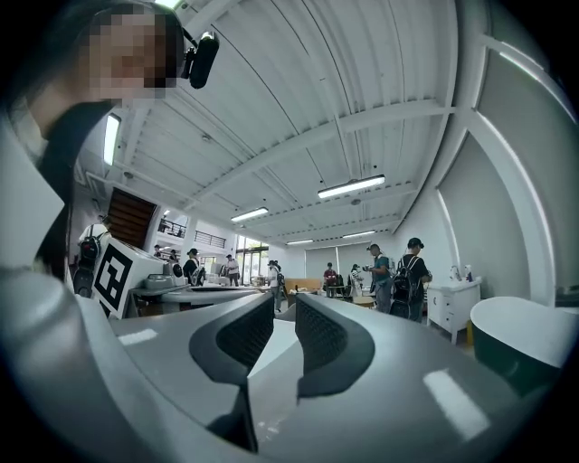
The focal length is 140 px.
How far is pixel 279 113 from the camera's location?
4.458 feet

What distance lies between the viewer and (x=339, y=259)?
4963 mm

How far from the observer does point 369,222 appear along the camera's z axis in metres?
4.270

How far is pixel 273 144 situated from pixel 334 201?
2013mm

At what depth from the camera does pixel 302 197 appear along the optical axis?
3167 millimetres

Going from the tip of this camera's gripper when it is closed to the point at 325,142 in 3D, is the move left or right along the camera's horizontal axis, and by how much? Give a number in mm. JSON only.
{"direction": "right", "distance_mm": 556}

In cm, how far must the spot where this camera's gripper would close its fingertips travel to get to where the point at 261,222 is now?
419.0

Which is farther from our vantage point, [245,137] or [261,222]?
[261,222]

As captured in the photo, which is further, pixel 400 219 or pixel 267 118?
pixel 400 219

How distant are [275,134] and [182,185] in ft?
7.836

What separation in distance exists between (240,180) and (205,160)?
0.747m

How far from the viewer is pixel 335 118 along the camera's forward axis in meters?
1.194

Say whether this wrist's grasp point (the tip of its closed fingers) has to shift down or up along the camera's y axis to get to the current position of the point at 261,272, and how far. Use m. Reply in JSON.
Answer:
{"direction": "down", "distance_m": 1.651}

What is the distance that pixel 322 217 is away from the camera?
417.7 cm

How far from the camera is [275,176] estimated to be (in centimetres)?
249.2

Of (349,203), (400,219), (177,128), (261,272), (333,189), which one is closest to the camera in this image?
(177,128)

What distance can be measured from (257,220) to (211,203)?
1.478 m

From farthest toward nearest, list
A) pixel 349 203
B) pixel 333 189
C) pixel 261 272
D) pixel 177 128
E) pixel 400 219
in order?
pixel 261 272, pixel 400 219, pixel 349 203, pixel 333 189, pixel 177 128

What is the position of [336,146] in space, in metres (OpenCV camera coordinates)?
(0.730, -1.205, 1.792)

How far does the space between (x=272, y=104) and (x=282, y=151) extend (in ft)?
1.998

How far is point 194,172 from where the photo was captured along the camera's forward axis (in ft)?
7.271

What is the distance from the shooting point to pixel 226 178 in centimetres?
229.6

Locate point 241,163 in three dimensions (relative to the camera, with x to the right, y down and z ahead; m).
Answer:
(-0.779, -1.105, 2.137)

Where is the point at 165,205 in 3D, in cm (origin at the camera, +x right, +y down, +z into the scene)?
(-322.1, -59.1, 288.6)

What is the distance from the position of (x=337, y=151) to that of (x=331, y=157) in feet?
0.517

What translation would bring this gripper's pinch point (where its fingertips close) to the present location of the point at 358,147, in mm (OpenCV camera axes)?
(1105, -1281, 1668)

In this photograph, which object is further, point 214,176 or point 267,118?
point 214,176
